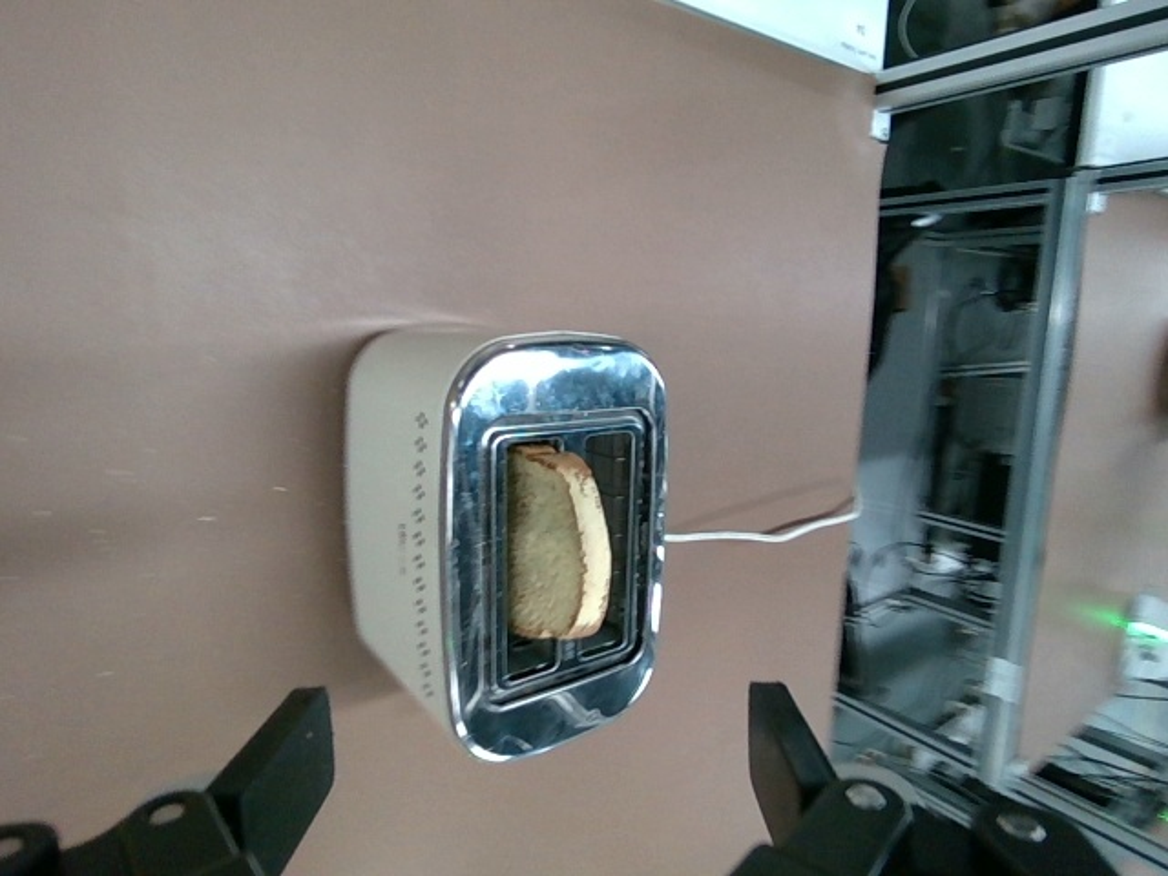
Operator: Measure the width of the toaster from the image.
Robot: 21.5 centimeters
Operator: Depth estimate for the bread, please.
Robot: 37.4 centimeters
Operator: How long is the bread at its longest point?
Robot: 10.1 centimeters
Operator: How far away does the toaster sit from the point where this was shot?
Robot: 36.0 centimeters
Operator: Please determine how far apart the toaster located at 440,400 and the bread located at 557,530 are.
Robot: 9.1 centimeters
